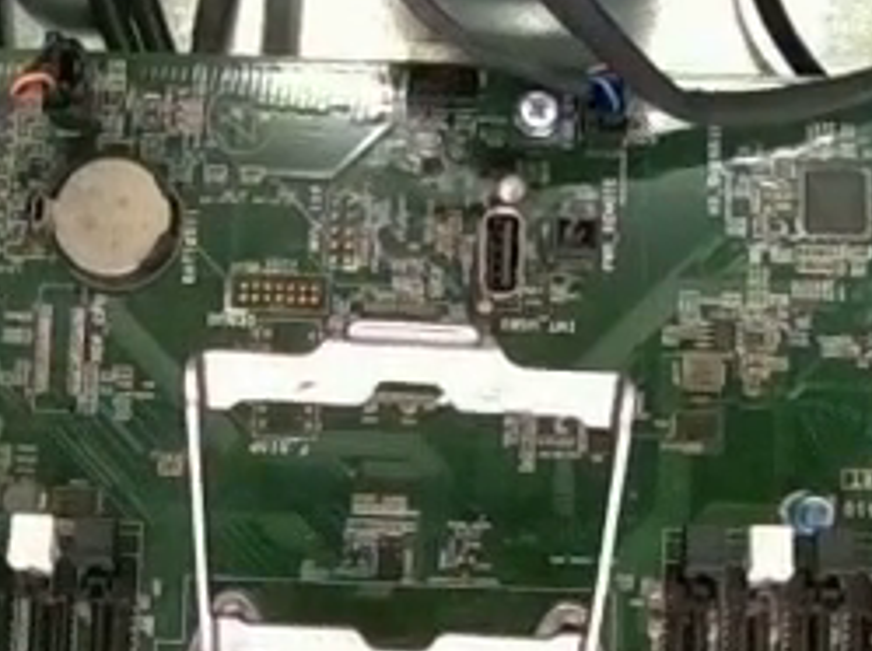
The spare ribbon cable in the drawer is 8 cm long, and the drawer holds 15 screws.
Q: I'm about to grab the round coin battery @ (x=110, y=218). How wide is it? Tell me briefly.
A: Best guess: 2.2 cm.
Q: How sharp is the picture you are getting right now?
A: It is rather soft and blurry, so the fine printing on the board is hard to read.
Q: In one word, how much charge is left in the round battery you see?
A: Unknown
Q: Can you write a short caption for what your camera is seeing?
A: A green circuit board with a metal bracket, a coin battery and cables along the top.
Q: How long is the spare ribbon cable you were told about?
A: The spare ribbon cable is 8 cm long.
Q: What depth does the camera see the round coin battery @ (x=110, y=218) at? Tell me briefly.
A: That's 23.1 cm.
